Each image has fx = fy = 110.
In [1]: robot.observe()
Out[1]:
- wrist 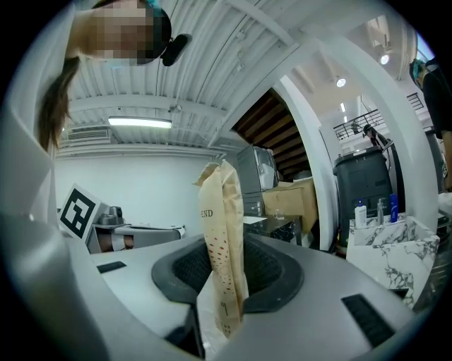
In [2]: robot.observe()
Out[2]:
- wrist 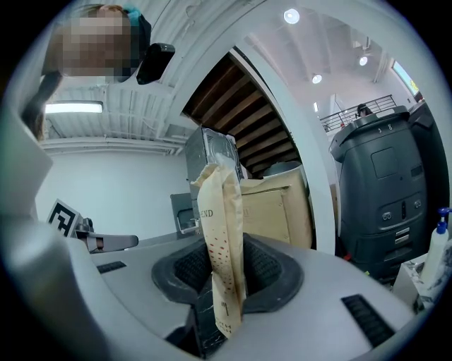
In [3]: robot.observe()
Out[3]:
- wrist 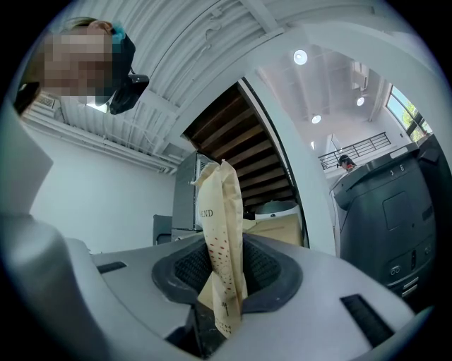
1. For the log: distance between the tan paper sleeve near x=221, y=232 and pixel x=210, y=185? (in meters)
0.04 metres
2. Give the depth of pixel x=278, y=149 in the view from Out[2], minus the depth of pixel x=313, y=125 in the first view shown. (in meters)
0.74 metres
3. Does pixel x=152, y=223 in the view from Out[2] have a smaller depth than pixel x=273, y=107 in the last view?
nope
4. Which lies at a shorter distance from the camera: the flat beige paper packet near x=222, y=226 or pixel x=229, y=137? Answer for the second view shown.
the flat beige paper packet near x=222, y=226
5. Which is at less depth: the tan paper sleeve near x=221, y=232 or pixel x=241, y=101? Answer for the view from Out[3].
the tan paper sleeve near x=221, y=232
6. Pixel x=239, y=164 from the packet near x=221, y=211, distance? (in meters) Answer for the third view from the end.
2.07 metres
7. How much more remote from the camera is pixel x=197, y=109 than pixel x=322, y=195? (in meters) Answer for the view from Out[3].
0.99 metres
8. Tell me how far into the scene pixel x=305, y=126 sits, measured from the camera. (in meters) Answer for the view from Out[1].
0.97 metres
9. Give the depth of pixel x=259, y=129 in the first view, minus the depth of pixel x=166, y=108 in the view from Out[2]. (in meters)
0.82 metres
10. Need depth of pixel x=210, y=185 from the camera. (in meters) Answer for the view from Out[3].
0.08 metres
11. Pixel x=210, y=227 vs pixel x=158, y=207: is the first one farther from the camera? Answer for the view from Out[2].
nope
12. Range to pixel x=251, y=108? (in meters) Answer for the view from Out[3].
1.29 metres
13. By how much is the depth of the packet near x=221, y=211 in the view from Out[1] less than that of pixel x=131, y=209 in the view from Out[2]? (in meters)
1.73 metres
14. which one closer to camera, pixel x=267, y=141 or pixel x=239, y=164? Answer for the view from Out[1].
pixel x=239, y=164
